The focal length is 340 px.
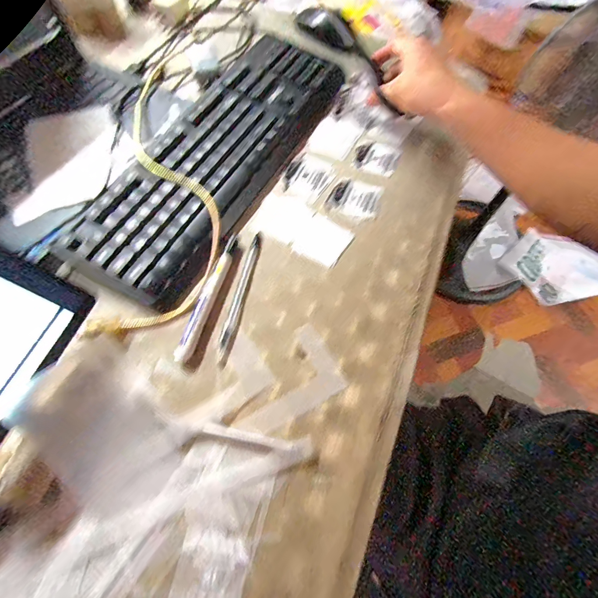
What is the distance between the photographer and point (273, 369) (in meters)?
0.31

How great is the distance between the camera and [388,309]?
0.35 meters

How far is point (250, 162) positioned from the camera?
1.319 ft

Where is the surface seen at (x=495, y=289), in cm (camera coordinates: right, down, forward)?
(76.2, -3.8, 130.9)

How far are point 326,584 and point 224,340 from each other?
20.8 cm

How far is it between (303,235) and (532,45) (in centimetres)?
233.9

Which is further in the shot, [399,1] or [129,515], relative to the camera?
[399,1]

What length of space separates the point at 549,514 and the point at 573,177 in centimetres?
37.7

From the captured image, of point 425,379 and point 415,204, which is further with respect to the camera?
point 425,379

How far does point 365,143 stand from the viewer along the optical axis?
0.45m

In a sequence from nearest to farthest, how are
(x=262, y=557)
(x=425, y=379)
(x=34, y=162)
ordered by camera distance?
(x=262, y=557), (x=34, y=162), (x=425, y=379)

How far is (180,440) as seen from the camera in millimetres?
281

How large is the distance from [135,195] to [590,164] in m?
0.46

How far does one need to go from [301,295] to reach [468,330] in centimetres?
104.1

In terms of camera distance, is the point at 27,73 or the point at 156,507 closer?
the point at 156,507

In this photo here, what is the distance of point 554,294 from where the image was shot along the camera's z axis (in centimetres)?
125.8

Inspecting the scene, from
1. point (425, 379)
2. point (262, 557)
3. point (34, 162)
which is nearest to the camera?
point (262, 557)

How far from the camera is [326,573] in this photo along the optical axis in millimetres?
248

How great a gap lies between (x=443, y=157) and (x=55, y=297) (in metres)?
0.47

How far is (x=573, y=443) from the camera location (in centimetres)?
41.3

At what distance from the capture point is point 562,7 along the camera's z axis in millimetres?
1629

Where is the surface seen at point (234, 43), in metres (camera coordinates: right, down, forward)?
(-0.101, -0.399, 0.526)

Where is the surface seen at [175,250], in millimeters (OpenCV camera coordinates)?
(-126, -50, 346)
